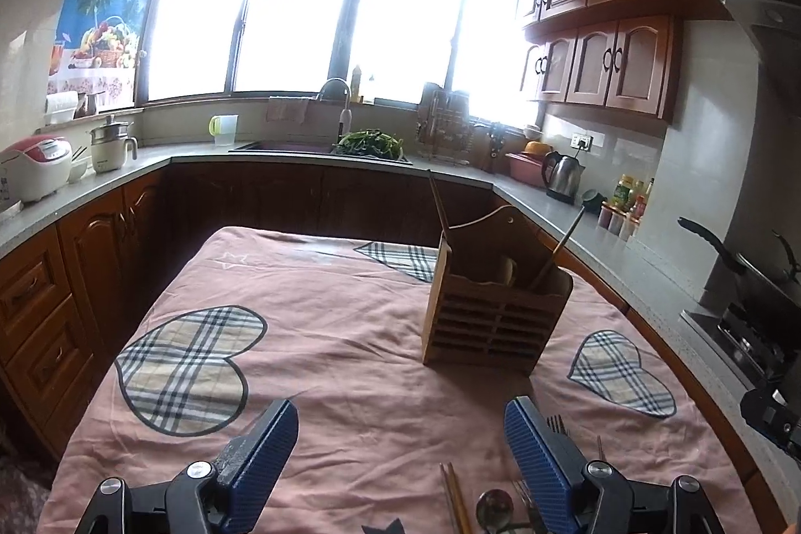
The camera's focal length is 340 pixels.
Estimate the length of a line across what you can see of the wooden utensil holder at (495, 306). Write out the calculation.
Actual size ~ 18.3 cm
Opposite edges: (486, 365), (517, 211)
Apparent size = sqrt((517 - 486)**2 + (365 - 211)**2) = 157 px
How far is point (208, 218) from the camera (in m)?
1.298
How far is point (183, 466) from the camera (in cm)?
21.7
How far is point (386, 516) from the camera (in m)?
0.226
